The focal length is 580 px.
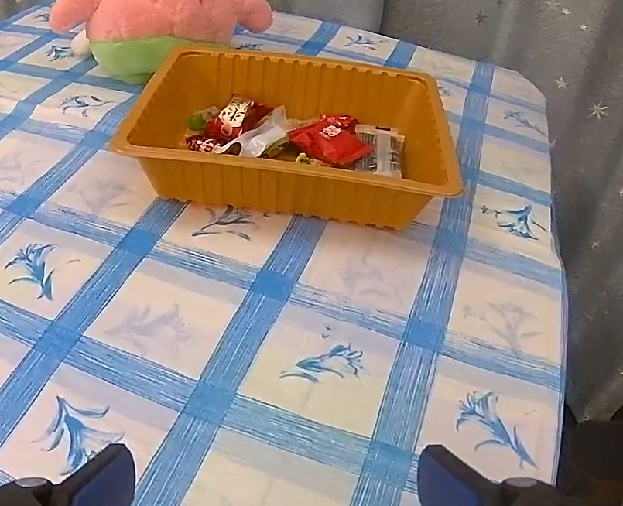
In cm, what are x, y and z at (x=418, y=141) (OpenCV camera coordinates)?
(10.2, -10.7, 54.0)

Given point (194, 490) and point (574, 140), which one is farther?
point (574, 140)

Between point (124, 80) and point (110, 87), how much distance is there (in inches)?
0.80

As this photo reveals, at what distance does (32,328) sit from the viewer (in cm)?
37.3

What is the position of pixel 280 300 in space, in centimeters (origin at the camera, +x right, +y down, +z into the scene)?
(-2.3, 3.4, 42.1)

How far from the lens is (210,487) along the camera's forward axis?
0.307m

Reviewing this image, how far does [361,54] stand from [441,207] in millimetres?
343

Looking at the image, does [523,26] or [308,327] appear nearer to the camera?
[308,327]

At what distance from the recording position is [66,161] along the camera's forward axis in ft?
1.703

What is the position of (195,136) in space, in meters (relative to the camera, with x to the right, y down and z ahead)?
(-0.106, -0.109, 0.523)

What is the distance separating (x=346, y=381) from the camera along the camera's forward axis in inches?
14.73

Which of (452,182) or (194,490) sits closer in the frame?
(194,490)

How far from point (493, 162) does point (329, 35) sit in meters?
0.347

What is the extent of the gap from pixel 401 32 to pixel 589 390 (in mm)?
882

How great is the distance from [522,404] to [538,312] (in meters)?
0.096

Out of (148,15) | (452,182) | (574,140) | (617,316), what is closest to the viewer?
(452,182)

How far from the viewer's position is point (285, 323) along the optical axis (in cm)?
40.6

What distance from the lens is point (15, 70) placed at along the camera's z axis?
65.1 cm

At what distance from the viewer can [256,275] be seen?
436mm

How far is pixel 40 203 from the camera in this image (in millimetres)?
472

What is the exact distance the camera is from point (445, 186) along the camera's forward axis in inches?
17.08

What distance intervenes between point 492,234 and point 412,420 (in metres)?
0.215

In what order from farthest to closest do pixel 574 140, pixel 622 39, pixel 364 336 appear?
pixel 574 140
pixel 622 39
pixel 364 336
